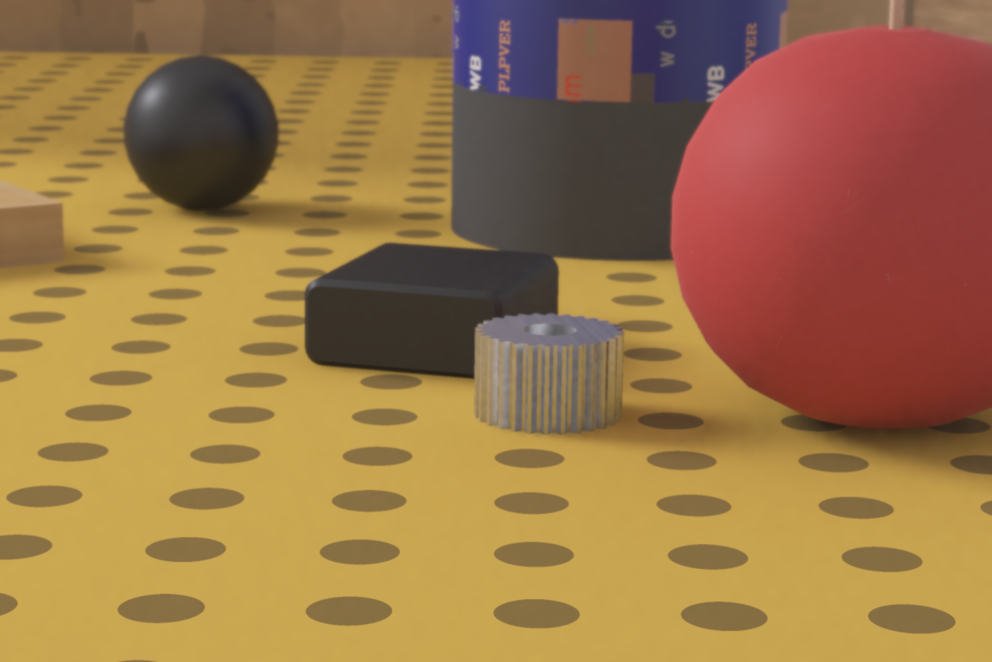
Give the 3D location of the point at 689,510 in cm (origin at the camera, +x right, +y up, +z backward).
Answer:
(3.2, -2.9, -38.6)

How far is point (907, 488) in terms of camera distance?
1.311ft

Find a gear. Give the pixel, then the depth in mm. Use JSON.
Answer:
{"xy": [549, 374], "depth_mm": 427}

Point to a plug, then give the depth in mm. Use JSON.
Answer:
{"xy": [421, 305], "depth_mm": 469}

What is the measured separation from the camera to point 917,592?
347 mm

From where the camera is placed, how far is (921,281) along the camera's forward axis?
1.310ft

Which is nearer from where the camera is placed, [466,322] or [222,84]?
[466,322]

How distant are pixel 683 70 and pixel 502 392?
0.175 meters

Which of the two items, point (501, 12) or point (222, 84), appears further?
point (222, 84)

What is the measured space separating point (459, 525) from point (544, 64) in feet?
0.759

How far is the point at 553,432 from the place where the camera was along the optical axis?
1.414ft

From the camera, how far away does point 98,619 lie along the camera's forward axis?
0.331 m

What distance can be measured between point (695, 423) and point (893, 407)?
0.133 ft

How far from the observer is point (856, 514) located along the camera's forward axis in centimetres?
38.5

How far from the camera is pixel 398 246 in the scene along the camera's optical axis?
0.509 metres

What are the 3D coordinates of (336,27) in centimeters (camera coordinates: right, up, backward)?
(-7.0, 13.4, -103.5)

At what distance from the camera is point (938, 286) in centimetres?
40.0

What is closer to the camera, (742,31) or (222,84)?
(742,31)

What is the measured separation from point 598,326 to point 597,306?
96mm
